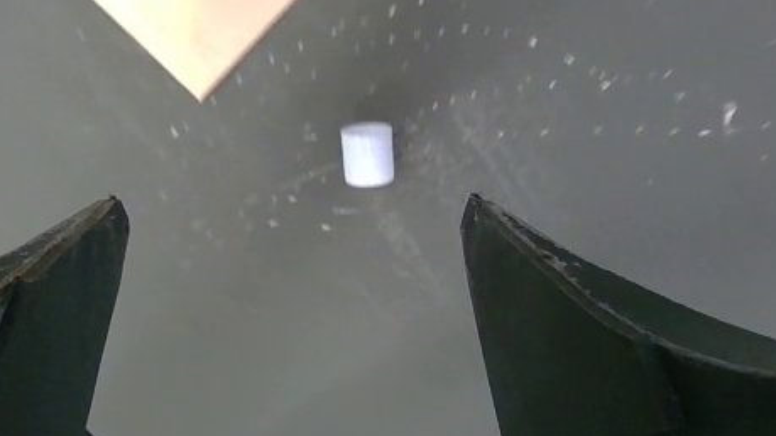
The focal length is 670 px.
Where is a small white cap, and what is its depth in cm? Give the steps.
Pixel: (366, 141)
Edges: (367, 122), (367, 186)
Size in the image = 186 - 122 = 64 px
True size ≈ 2.6 cm
Distance from the camera = focal length × true size / size in the image = 670 × 2.6 / 64 = 27.2 cm
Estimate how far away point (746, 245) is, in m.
0.267
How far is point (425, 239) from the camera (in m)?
0.279
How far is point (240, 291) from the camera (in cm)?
29.2
